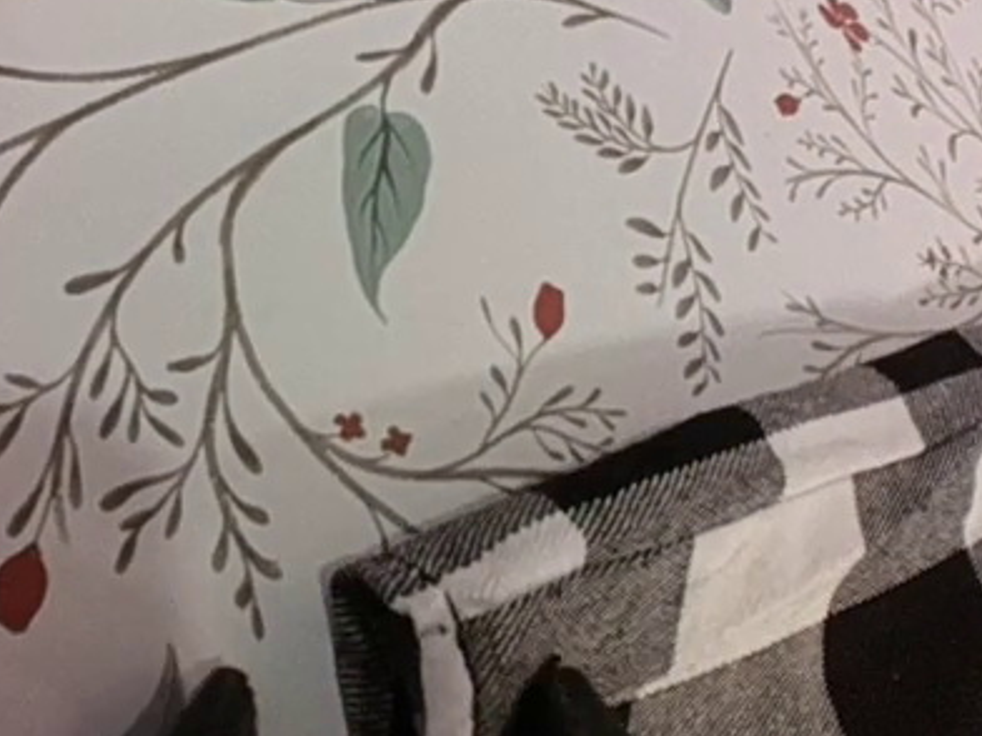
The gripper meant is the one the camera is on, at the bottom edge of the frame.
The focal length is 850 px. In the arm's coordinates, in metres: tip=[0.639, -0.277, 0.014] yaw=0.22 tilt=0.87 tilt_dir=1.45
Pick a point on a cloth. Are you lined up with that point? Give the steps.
Cloth: at (883, 602)
Spot straight below the gripper: (395, 703)
Offset right in the picture ≈ 0.087 m
Offset up in the picture ≈ 0.005 m
Picture right, in the arm's axes = (cos(yaw), sin(yaw)) = (cos(0.22), sin(0.22)) = (0.976, 0.218)
Picture up, in the arm's axes = (-sin(yaw), cos(yaw)) = (-0.218, 0.976)
Move = offset right × picture right + offset up × picture up = 0.087 × (0.976, 0.218) + 0.005 × (-0.218, 0.976) = (0.084, 0.024) m
Goal = tip + move = (0.639, -0.277) + (0.084, 0.024) = (0.723, -0.253) m
Distance to move = √(0.084² + 0.024²) = 0.087 m
Lined up (within 0.02 m)? 0.087 ≥ 0.02, so no
